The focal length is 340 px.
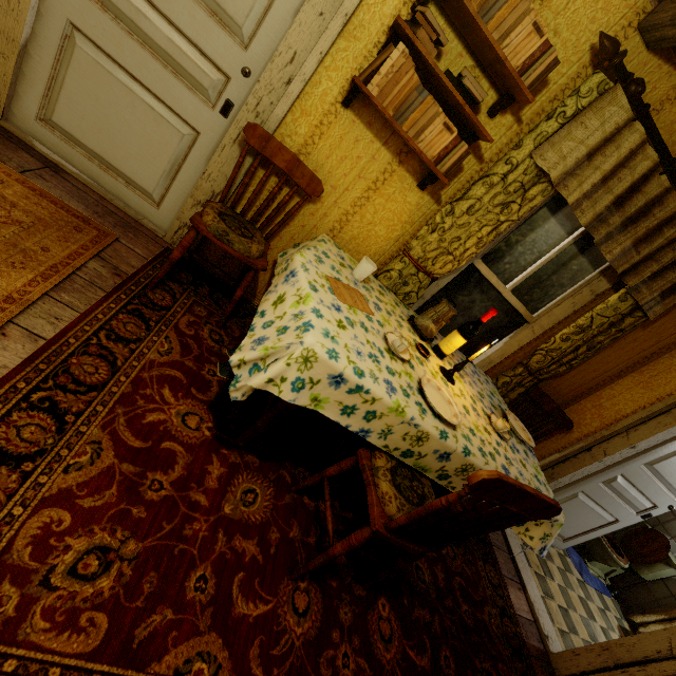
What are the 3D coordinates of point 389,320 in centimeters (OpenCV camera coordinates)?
(32, -11, 208)

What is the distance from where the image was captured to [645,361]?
10.2 ft

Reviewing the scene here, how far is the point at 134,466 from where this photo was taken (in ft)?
4.60

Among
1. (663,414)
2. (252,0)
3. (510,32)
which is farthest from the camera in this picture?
(663,414)

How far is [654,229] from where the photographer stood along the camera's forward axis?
2.22 metres

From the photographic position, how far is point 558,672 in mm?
2430

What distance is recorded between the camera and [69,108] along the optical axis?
6.89 ft

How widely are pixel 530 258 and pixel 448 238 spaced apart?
790 millimetres

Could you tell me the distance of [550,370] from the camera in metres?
2.97

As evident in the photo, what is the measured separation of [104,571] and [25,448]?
512 millimetres

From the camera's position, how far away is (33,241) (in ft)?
5.70

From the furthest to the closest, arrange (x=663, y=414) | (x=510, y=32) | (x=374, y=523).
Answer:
(x=663, y=414)
(x=510, y=32)
(x=374, y=523)

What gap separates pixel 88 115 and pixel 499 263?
2987 mm

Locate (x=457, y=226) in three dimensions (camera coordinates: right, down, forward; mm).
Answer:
(805, -748, 2270)

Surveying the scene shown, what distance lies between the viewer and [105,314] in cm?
176

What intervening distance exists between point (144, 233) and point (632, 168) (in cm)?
316

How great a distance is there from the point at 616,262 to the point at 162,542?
3095 mm

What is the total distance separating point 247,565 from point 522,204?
8.24 ft

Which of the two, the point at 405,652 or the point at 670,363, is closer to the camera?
the point at 405,652

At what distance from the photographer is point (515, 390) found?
3.12m

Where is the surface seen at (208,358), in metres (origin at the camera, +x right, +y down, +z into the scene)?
(-0.79, 0.13, 2.06)

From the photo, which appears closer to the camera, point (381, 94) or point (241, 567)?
point (241, 567)

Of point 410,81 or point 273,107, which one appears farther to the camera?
point 273,107
